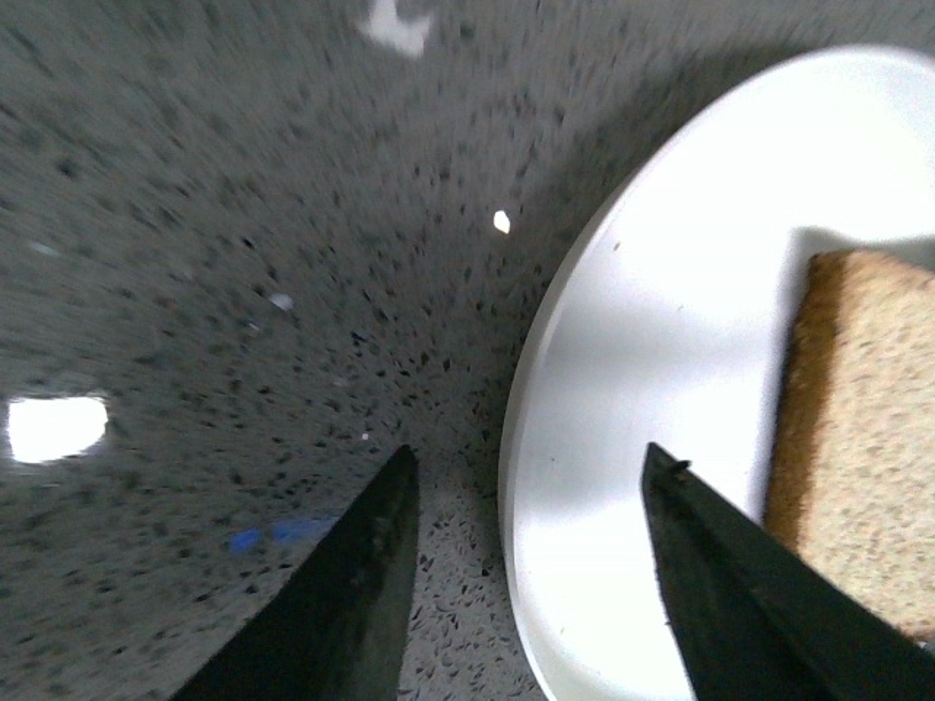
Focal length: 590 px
(1) how far to strafe and how far to raise or lower to aim at the bread
Answer in a sentence.
Solution: In the wrist camera view, aligning the jaws with the bread takes a move of 9.0 cm right and 3.5 cm down.
(2) How far ahead of your fingertips is the bread, counting only the way the gripper faces? Answer in a sentence.
Solution: Depth-wise, along the approach, the bread lies in front of the fingers by 3.5 cm.
